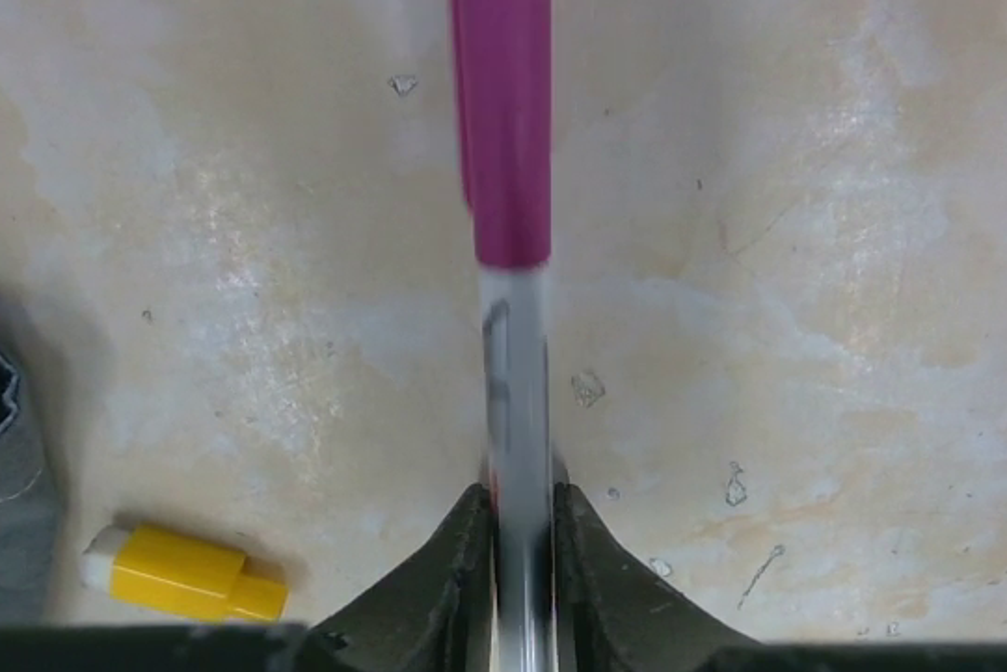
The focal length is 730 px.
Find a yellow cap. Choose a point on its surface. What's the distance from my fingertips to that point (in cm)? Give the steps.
Where the fingertips would meet: at (526, 504), depth: about 14.9 cm
Yellow cap: at (166, 572), depth: about 15.0 cm
Forward = object depth - fingertip depth = 15.0 - 14.9 = 0.1 cm
Right of the fingertips: about -7.5 cm
Down from the fingertips: about 1.4 cm
Distance = sqrt(forward^2 + right^2 + down^2) = sqrt(0.1^2 + (-7.5)^2 + 1.4^2) = 7.6 cm
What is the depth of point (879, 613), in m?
0.164
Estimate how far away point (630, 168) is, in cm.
12.0
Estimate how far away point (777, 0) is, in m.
0.108
